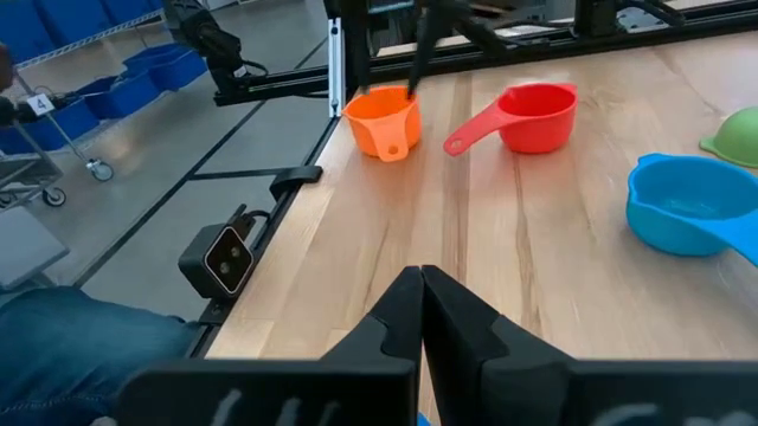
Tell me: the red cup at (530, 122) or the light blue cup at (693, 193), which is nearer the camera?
the light blue cup

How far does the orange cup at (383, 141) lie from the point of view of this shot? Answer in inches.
16.0 in

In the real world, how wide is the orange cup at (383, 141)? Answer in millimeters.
73 mm

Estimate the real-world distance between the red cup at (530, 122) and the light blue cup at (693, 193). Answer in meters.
0.135 m

